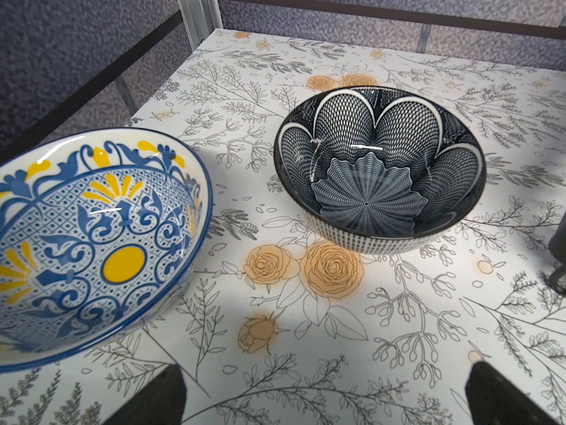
What's the fingertip-to-target distance if the target is the blue-and-white floral bowl located at (56,256)?
A. 275 mm
B. 167 mm
C. 453 mm
Answer: B
